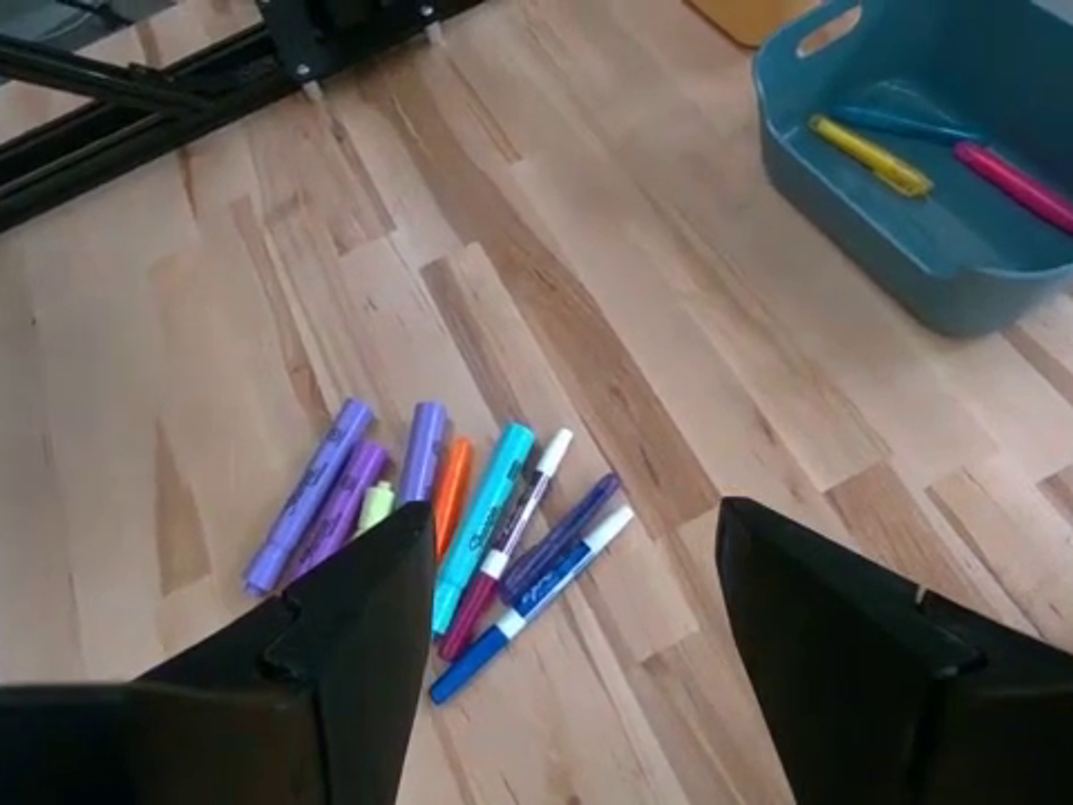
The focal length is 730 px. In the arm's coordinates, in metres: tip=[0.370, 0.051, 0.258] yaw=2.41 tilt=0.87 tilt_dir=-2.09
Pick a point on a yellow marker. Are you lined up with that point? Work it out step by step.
Yellow marker: at (897, 175)
Spot straight below the gripper: (677, 703)
Gap right in the image: about 0.161 m
Gap up in the image: about 0.292 m
Image right, in the arm's axes = (cos(yaw), sin(yaw)) = (cos(2.41), sin(2.41)) = (-0.744, 0.668)
Image up, in the arm's axes = (-sin(yaw), cos(yaw)) = (-0.668, -0.744)
Move = gap right * image right + gap up * image up = 0.161 * (-0.744, 0.668) + 0.292 * (-0.668, -0.744) = (-0.315, -0.110) m
Target = tip + move = (0.370, 0.051) + (-0.315, -0.110) = (0.055, -0.059) m
Distance to move = sqrt((-0.315)^2 + (-0.110)^2) = 0.334 m
Lined up (within 0.02 m)? 0.334 >= 0.02, so no
